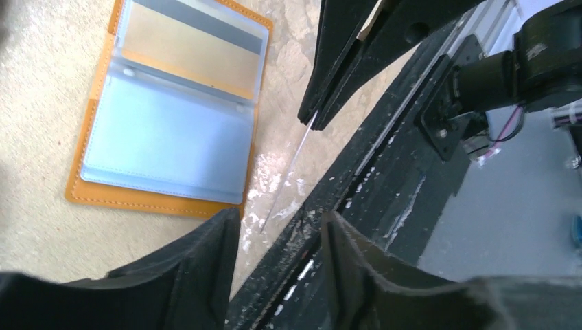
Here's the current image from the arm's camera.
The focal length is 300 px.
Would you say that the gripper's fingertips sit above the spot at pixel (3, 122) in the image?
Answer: no
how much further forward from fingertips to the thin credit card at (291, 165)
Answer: around 3 in
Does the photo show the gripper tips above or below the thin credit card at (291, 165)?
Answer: below
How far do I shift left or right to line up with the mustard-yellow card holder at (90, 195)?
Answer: left 4 in
